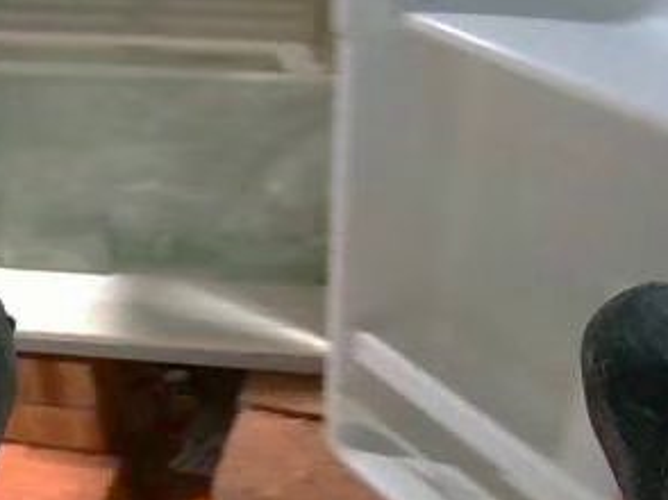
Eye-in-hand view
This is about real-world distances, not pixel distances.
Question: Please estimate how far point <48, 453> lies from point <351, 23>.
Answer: roughly 640 mm

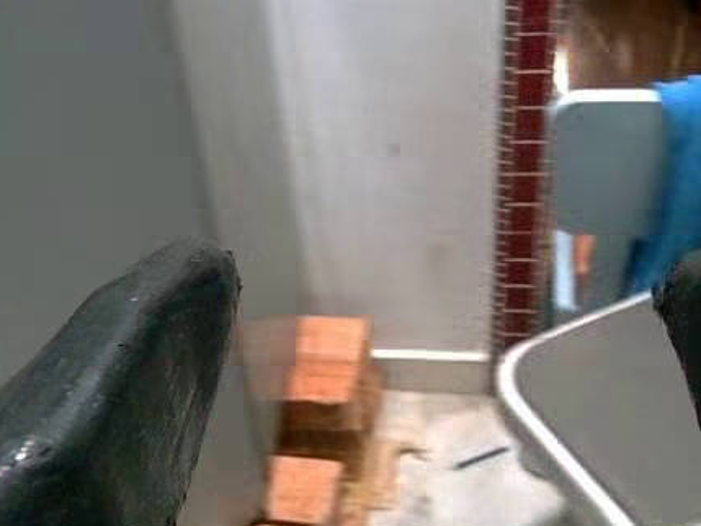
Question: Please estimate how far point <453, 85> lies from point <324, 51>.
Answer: roughly 190 mm

